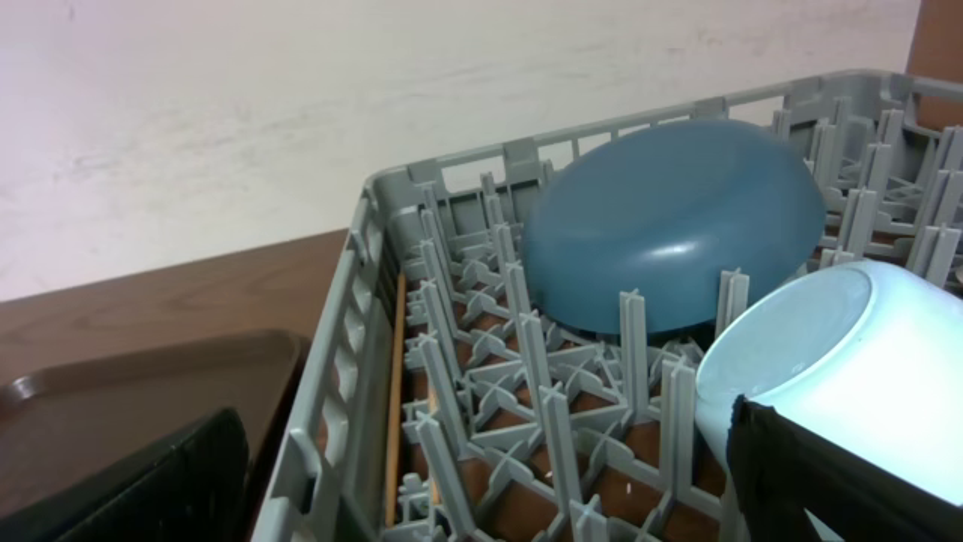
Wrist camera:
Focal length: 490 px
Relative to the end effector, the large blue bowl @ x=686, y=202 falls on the right.
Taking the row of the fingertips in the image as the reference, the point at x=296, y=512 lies below it.
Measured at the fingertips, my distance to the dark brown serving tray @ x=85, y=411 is 18 inches.
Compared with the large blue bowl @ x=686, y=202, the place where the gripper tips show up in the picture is lower.
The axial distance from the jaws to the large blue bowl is 8 inches.
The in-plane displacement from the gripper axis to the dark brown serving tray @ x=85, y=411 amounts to 13 inches to the left and 8 inches down.
